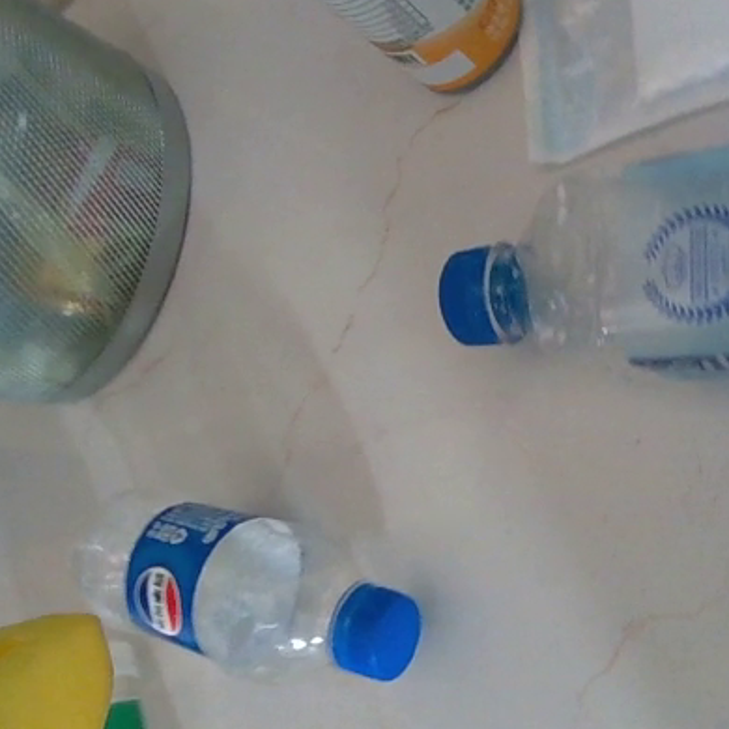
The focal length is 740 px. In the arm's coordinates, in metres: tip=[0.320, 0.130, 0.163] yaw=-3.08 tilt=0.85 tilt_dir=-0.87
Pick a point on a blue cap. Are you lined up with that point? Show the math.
Blue cap: at (470, 298)
Going straight down, the gripper lands at: (725, 582)
Offset right in the image ≈ -0.060 m
Offset up in the image ≈ 0.086 m
Image right, in the arm's axes = (cos(yaw), sin(yaw)) = (cos(-3.08), sin(-3.08)) = (-0.998, -0.062)
Image up, in the arm's axes = (-sin(yaw), cos(yaw)) = (0.062, -0.998)
Move = offset right × image right + offset up × image up = -0.060 × (-0.998, -0.062) + 0.086 × (0.062, -0.998) = (0.065, -0.082) m
Target = tip + move = (0.320, 0.130) + (0.065, -0.082) = (0.385, 0.048) m
Length of the move = √(0.065² + (-0.082)²) = 0.105 m
Lined up (within 0.02 m)? 0.105 ≥ 0.02, so no
